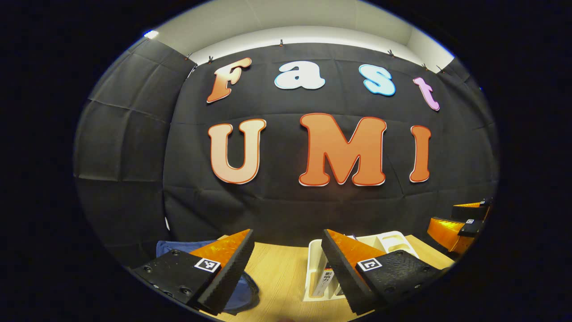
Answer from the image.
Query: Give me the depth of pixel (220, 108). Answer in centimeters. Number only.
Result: 54
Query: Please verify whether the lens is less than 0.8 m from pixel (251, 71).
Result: Yes.
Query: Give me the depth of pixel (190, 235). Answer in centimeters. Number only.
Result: 56
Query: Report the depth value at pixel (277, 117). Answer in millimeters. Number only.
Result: 494
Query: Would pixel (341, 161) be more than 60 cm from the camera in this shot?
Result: No.
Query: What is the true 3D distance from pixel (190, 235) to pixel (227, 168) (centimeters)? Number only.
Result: 51
